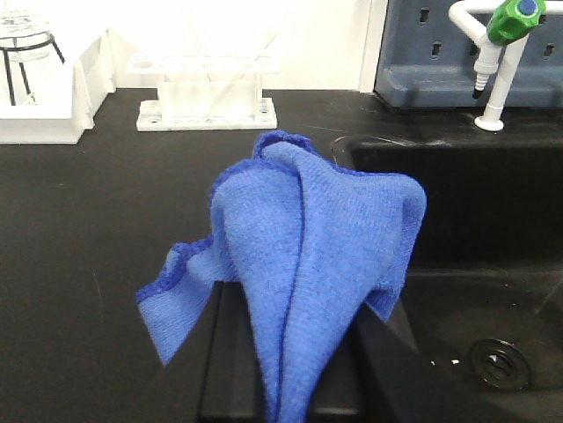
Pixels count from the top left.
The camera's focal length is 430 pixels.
depth to the surface at <159, 389>: 7.5 cm
the surface at <73, 159> distance from viewpoint: 60.5 cm
the surface at <186, 350> camera distance: 8.8 cm
the surface at <460, 290> vs the surface at <164, 375> nearer: the surface at <164, 375>
the surface at <377, 394> range from camera: 7.5 cm
